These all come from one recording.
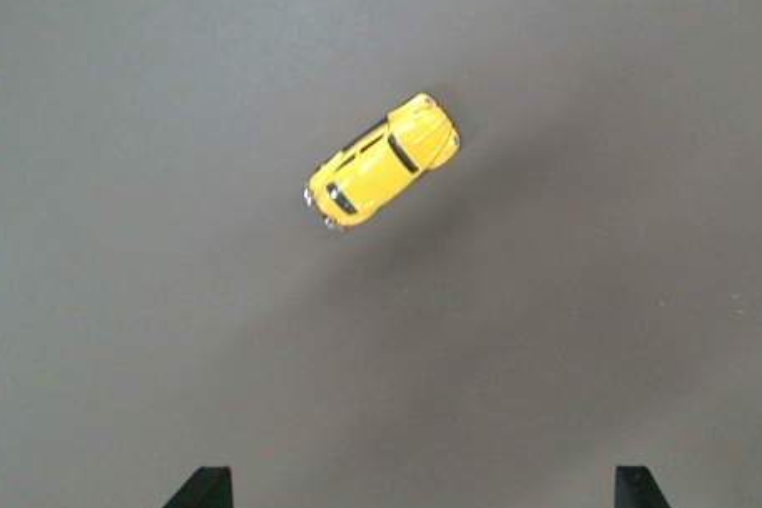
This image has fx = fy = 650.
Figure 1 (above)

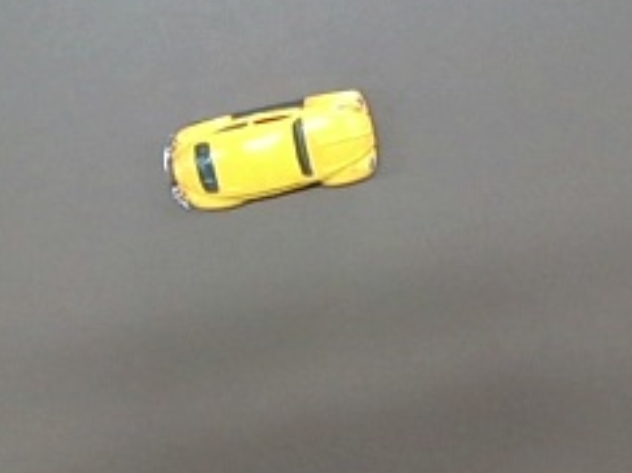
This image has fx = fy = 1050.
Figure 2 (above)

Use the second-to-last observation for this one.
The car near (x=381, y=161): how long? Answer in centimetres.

10.9 centimetres end to end.

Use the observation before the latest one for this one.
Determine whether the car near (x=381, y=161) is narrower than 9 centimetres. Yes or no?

yes

